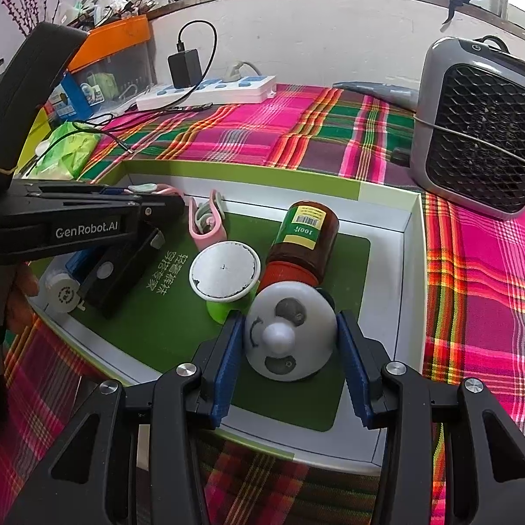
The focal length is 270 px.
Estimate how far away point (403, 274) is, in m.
0.147
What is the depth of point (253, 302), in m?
0.112
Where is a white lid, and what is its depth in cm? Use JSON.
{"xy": [223, 273], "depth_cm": 11.8}
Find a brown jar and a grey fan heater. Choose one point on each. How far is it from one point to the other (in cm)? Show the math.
Brown jar: pixel (300, 252), depth ≈ 12.5 cm
Grey fan heater: pixel (489, 114), depth ≈ 12.2 cm
Gap across the image ≈ 15.5 cm
Depth gap = 12.5 - 12.2 = 0.3 cm
Straight-line distance = √(gap across the image² + depth gap²) = √(15.5² + 0.3²) = 15.5 cm
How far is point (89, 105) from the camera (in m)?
0.453
